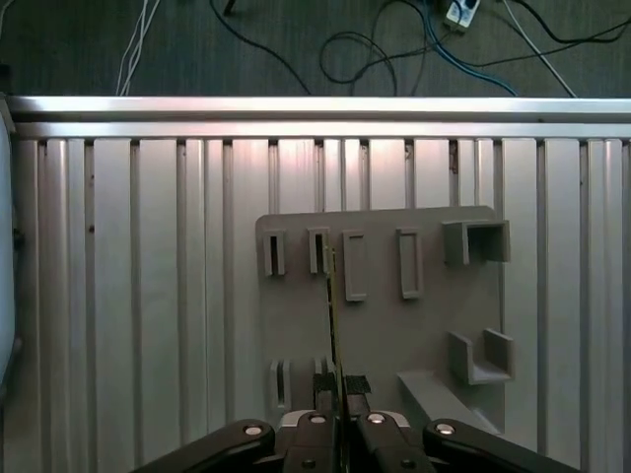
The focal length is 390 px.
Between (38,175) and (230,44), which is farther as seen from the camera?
(230,44)

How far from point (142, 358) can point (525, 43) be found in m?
1.38

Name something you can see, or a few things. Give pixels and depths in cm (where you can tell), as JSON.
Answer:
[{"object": "grey fixture plate", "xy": [394, 325], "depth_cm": 33.4}, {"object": "ram", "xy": [331, 311]}]

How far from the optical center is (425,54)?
3.895ft

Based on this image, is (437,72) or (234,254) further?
(437,72)

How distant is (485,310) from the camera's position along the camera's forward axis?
337 millimetres

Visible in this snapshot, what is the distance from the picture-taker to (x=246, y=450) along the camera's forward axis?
96mm

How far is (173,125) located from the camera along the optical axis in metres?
0.34

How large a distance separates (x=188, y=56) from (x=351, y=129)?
40.68 inches

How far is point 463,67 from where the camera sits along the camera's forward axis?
1.19m

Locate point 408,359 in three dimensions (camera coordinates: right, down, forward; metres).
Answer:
(0.081, 0.100, 0.335)

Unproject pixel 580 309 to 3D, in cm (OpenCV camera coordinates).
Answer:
(23.9, 6.1, 34.7)

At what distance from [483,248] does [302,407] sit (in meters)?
0.21

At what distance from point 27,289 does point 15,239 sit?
0.162 feet

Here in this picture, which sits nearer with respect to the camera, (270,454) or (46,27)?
(270,454)

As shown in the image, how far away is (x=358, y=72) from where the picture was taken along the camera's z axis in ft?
3.88

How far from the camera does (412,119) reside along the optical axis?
1.138 ft

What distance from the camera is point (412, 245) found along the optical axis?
326 mm
